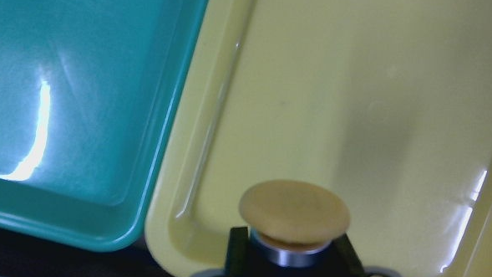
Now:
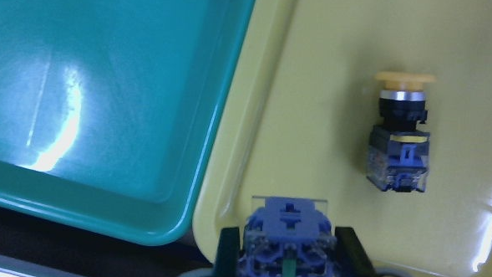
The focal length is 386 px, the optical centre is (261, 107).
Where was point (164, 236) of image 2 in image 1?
[116, 241]
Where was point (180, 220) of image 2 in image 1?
[133, 224]
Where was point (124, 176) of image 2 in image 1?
[75, 178]
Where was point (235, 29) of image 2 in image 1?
[190, 24]
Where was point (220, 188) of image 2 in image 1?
[174, 191]
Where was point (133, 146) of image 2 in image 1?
[84, 147]
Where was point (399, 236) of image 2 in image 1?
[364, 239]
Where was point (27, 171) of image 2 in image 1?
out of view
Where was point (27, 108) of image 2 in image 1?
out of view
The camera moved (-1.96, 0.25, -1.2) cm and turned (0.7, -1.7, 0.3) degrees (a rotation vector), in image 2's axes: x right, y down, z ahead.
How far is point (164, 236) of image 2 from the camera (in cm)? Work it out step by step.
Same point in image 1: (116, 241)
Lens distortion: small
With the camera's turn undone = (116, 241) rotated by (-0.7, 1.7, -0.3) degrees = (129, 246)
Disparity in x = 129 - 164 = -35 px
Pixels from centre = 129 - 261 = -132 px
Depth = (focal length * move right - pixels from centre * move ahead) / disparity = (386 * (-1.96) - (-132) * (-1.2)) / (-35) = (-756.56 - 158.4) / (-35) = -914.96 / (-35) = 26.1 cm
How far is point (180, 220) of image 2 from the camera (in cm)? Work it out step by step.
Same point in image 1: (133, 224)
Lens distortion: small
With the camera's turn undone = (133, 224) rotated by (-0.7, 1.7, -0.3) degrees = (146, 229)
Disparity in x = 146 - 180 = -34 px
Pixels from centre = 146 - 261 = -115 px
Depth = (focal length * move right - pixels from centre * move ahead) / disparity = (386 * (-1.96) - (-115) * (-1.2)) / (-34) = (-756.56 - 138) / (-34) = -894.56 / (-34) = 26.3 cm
